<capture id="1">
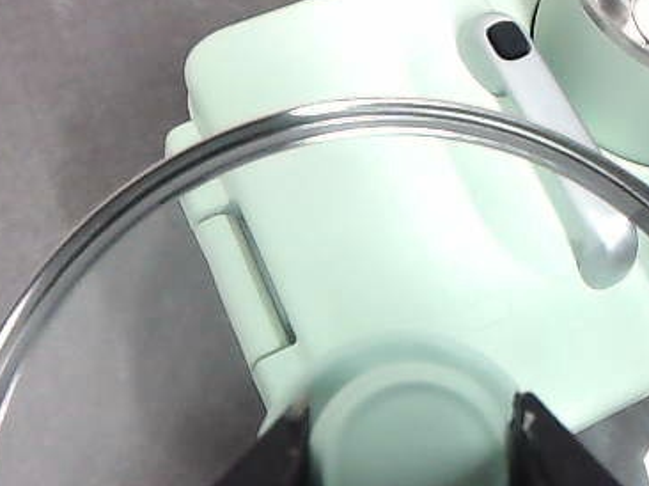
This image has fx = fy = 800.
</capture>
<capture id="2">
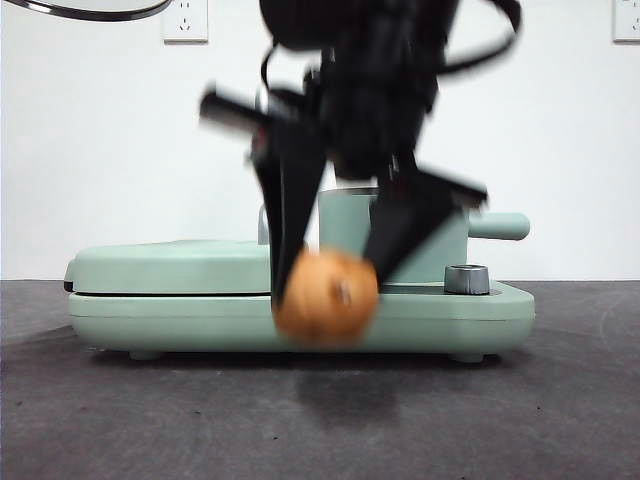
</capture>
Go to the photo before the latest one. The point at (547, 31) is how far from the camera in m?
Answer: 0.41
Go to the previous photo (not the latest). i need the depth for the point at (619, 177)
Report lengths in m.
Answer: 0.17
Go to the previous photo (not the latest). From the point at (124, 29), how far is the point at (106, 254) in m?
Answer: 0.39
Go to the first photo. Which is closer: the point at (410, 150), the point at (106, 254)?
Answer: point at (106, 254)
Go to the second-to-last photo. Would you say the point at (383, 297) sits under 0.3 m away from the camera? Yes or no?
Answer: no
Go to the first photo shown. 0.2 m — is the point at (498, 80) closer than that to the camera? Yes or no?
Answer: no
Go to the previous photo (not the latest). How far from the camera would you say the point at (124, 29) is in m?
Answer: 0.53
